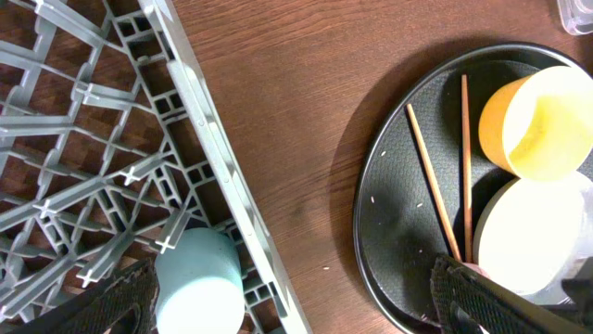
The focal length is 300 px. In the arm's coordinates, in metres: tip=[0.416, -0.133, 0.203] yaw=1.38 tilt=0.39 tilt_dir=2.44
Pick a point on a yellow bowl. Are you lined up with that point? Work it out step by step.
Yellow bowl: at (536, 119)
Where the gripper would land: (254, 177)
Gap right in the picture ≈ 0.327 m
Gap up in the picture ≈ 0.062 m
Picture right, in the arm's axes = (cos(yaw), sin(yaw)) = (cos(1.38), sin(1.38)) = (0.190, 0.982)
Picture up, in the arm's axes = (-sin(yaw), cos(yaw)) = (-0.982, 0.190)
Move = gap right × picture right + gap up × picture up = 0.327 × (0.190, 0.982) + 0.062 × (-0.982, 0.190) = (0.001, 0.333) m
New position = tip + move = (0.416, -0.133) + (0.001, 0.333) = (0.417, 0.200) m
Distance to move = √(0.001² + 0.333²) = 0.333 m
Lined up (within 0.02 m)? 0.333 ≥ 0.02, so no
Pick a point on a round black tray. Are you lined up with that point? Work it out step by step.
Round black tray: at (398, 233)
Where the gripper would land: (254, 177)
Gap right in the picture ≈ 0.163 m
Gap up in the picture ≈ -0.068 m
Picture right, in the arm's axes = (cos(yaw), sin(yaw)) = (cos(1.38), sin(1.38)) = (0.190, 0.982)
Picture up, in the arm's axes = (-sin(yaw), cos(yaw)) = (-0.982, 0.190)
Move = gap right × picture right + gap up × picture up = 0.163 × (0.190, 0.982) + (-0.068) × (-0.982, 0.190) = (0.098, 0.147) m
New position = tip + move = (0.416, -0.133) + (0.098, 0.147) = (0.514, 0.014) m
Distance to move = √(0.098² + 0.147²) = 0.177 m
Lined up (within 0.02 m)? 0.177 ≥ 0.02, so no
